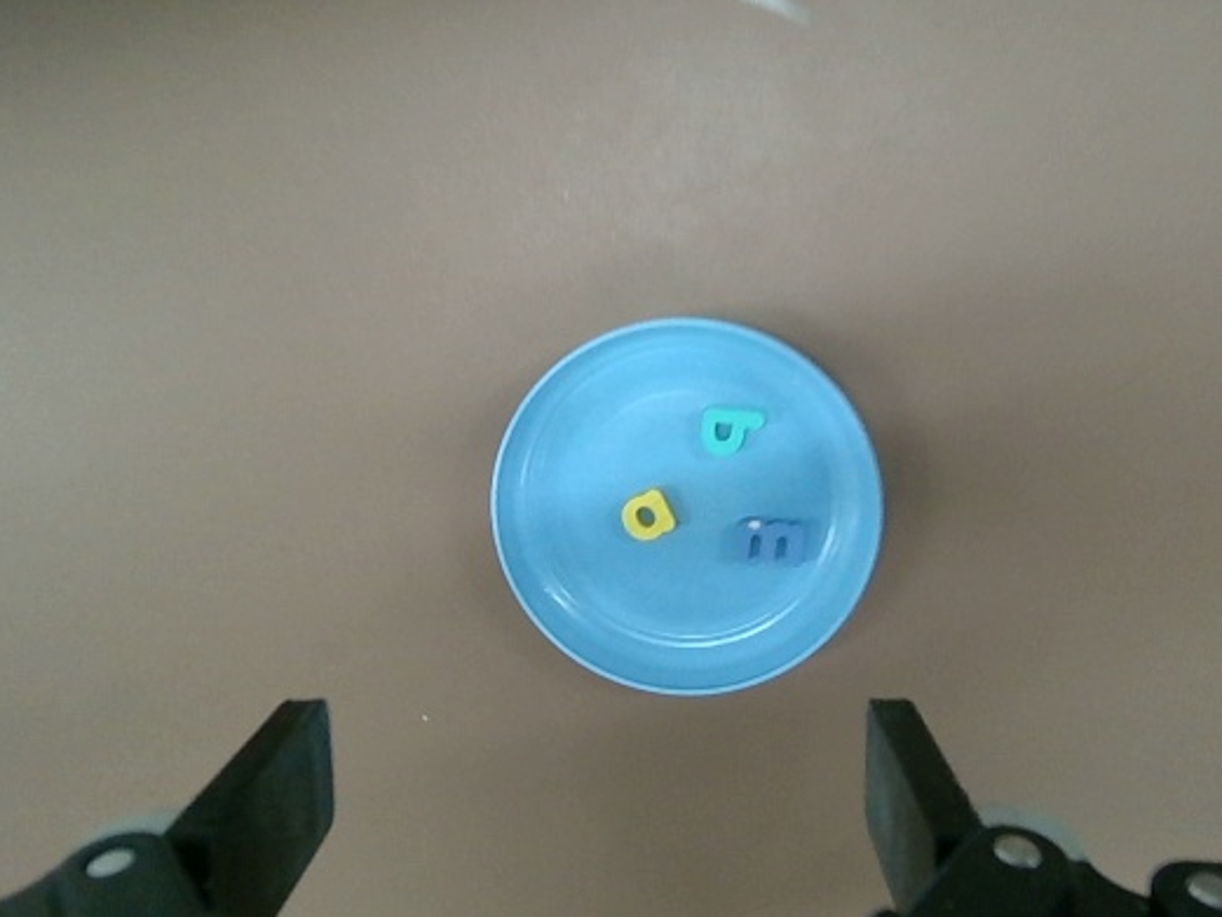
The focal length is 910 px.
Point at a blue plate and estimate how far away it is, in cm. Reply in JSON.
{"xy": [711, 606], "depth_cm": 48.1}
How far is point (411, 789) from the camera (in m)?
0.520
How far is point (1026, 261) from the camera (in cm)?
45.3
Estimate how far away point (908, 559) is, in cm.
48.0
